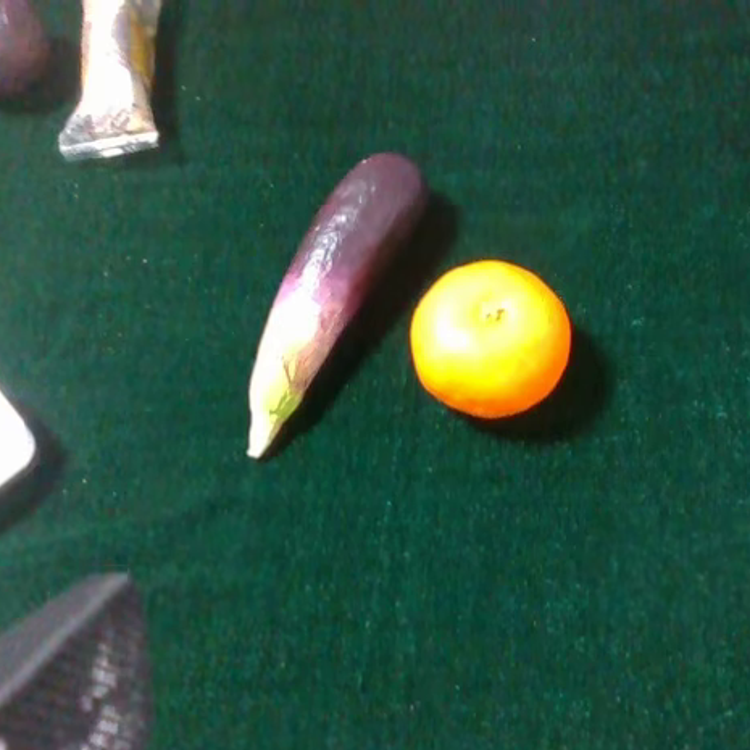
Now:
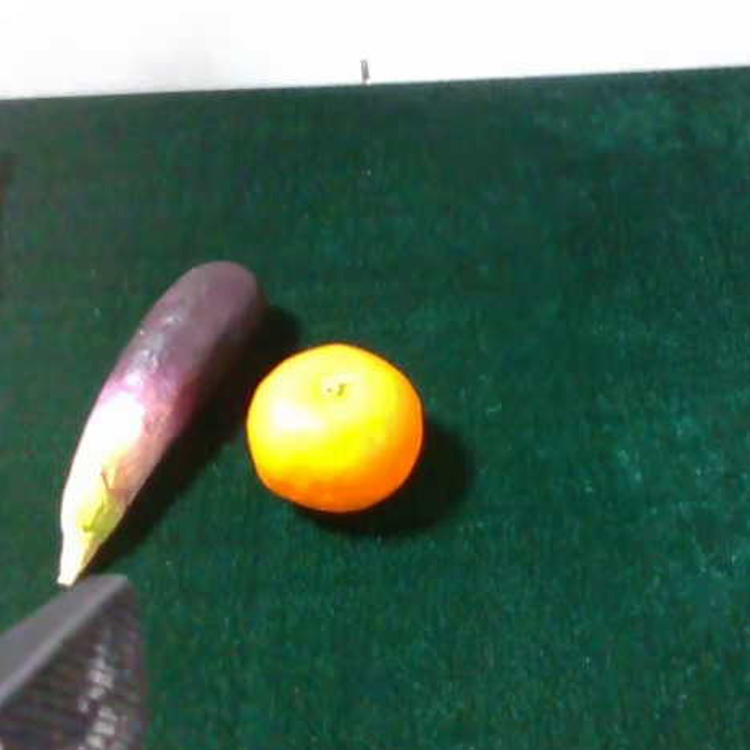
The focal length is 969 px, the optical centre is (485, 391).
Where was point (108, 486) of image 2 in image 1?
[290, 377]
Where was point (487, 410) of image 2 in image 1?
[632, 322]
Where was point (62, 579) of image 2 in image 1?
[251, 452]
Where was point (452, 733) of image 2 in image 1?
[576, 627]
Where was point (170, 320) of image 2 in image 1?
[342, 218]
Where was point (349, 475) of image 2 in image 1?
[501, 393]
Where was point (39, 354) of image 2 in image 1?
[221, 224]
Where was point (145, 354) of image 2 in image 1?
[321, 252]
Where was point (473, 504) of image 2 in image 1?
[610, 418]
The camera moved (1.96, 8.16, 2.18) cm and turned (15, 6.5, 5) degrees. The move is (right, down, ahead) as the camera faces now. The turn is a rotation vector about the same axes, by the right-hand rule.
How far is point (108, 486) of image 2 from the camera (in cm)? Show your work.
Same point in image 1: (290, 377)
Lens distortion: small
With the camera's turn undone = (290, 377) rotated by (-15, -6.5, -5) degrees = (174, 663)
Disparity in y = 663 − 486 = 177 px
Pixels from centre = 663 − 391 = 272 px
Depth = (focal length × move down − pixels from centre × move ahead) / disparity = (969 × 8.16 − 272 × 2.18) / 177 = (7907.04 − 592.96) / 177 = 7314.08 / 177 = 41.3 cm
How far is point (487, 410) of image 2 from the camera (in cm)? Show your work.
Same point in image 1: (632, 322)
Lens distortion: small
With the camera's turn undone = (632, 322) rotated by (-15, -6.5, -5) degrees = (526, 569)
Disparity in y = 569 − 410 = 159 px
Pixels from centre = 569 − 391 = 178 px
Depth = (focal length × move down − pixels from centre × move ahead) / disparity = (969 × 8.16 − 178 × 2.18) / 159 = (7907.04 − 388.04) / 159 = 7519 / 159 = 47.3 cm
